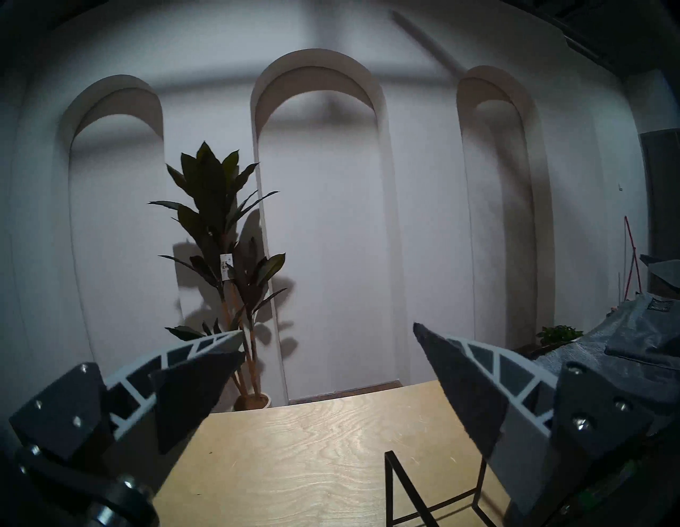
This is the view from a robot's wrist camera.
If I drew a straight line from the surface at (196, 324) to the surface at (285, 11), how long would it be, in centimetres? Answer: 193.6 centimetres
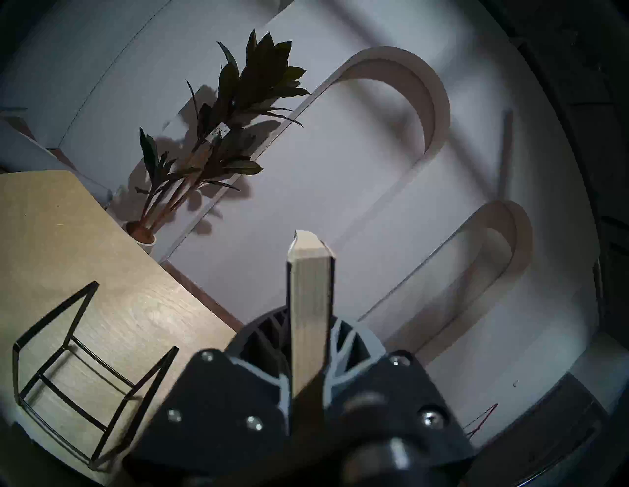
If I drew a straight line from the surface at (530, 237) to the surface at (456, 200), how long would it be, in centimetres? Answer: 83.3 centimetres
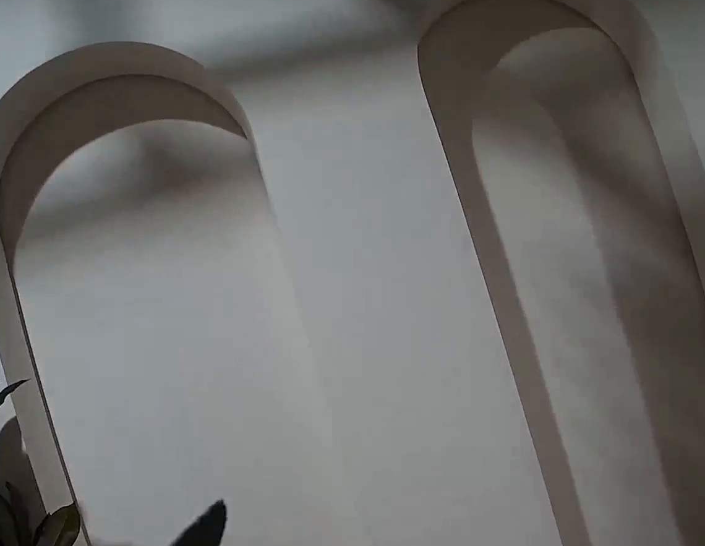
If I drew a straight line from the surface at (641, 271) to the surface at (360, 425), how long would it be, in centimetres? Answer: 106.9 centimetres
